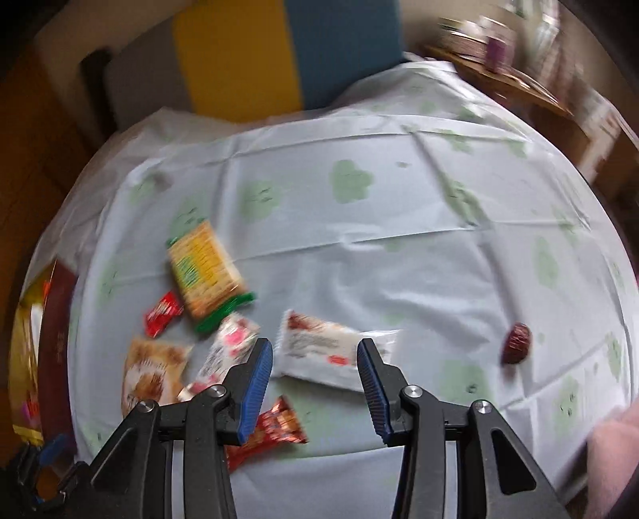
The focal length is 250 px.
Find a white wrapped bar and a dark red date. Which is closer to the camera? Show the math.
White wrapped bar: pixel (324, 351), depth ~ 15.9 cm
Dark red date: pixel (516, 343), depth ~ 13.1 cm
Comparison: 13.1 < 15.9
Closer to the camera: dark red date
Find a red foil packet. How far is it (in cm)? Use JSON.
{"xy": [275, 422], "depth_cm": 13.6}
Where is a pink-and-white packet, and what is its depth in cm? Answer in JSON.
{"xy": [229, 347], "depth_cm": 16.6}
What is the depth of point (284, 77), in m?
0.579
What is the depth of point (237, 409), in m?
0.073
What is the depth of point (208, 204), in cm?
25.1
